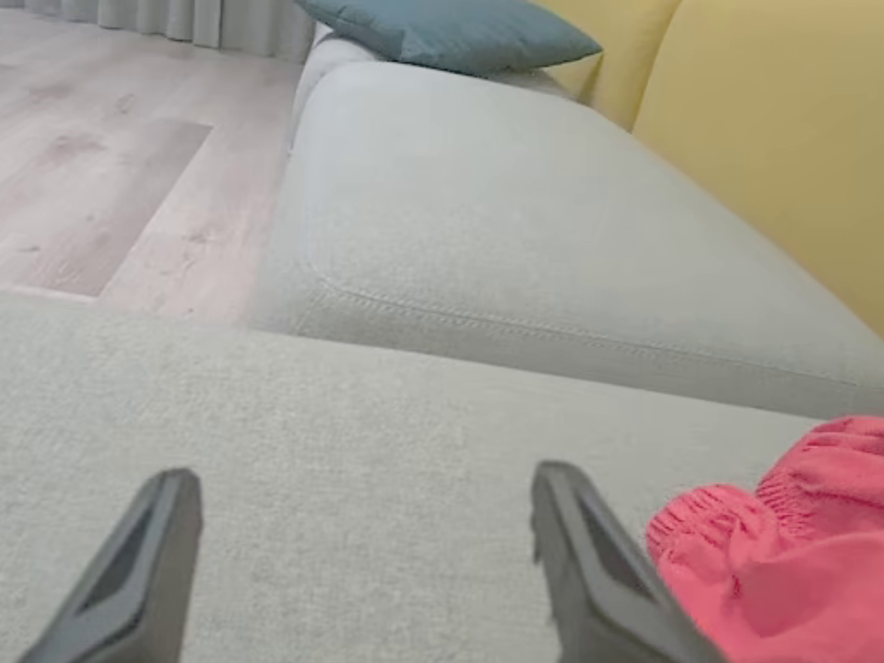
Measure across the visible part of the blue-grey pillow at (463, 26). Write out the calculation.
Actual span ≈ 64.0 cm
Edges: (296, 1), (598, 47)
Span in the image = sqrt((598 - 296)^2 + (47 - 1)^2) = 305 px
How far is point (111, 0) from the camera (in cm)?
342.6
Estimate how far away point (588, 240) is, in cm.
74.0
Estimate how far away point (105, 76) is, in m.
2.638
